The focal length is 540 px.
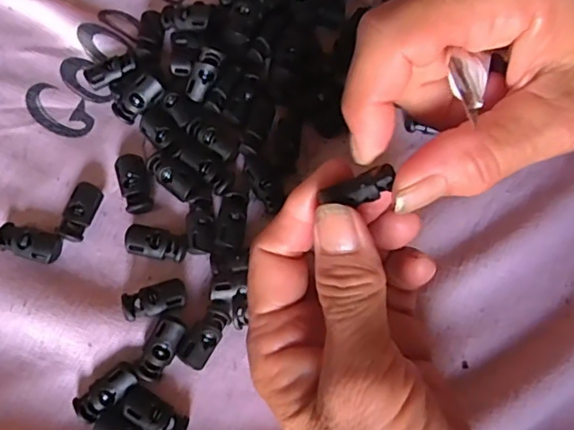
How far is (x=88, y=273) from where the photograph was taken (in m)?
0.24

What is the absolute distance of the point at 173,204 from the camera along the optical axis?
253 millimetres

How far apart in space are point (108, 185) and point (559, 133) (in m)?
0.19

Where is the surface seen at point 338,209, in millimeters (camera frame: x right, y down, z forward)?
(17, -2, 181)

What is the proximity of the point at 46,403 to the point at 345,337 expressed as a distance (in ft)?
0.45

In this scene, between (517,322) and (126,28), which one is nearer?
(517,322)

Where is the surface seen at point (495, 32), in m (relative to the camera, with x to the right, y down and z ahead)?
(0.062, -0.055, 0.165)

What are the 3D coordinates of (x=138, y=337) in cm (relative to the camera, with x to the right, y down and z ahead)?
(-6.5, 5.4, 23.0)

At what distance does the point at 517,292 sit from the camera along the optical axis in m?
0.25

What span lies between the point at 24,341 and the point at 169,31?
0.553ft

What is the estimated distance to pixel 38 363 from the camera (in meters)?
0.23

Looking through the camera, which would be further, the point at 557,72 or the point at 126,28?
the point at 126,28

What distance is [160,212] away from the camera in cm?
25.3

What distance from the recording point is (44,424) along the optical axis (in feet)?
0.71

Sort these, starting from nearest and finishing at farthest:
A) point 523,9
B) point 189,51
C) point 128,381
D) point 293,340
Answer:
point 523,9
point 293,340
point 128,381
point 189,51

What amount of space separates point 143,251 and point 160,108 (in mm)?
73

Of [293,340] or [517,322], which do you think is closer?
[293,340]

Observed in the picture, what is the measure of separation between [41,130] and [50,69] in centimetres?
3.6

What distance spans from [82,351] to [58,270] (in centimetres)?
4.0

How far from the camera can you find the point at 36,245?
0.24m

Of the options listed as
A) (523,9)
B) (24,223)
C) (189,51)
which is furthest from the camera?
(189,51)

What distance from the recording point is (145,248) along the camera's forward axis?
0.24m

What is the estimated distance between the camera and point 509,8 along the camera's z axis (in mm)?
161
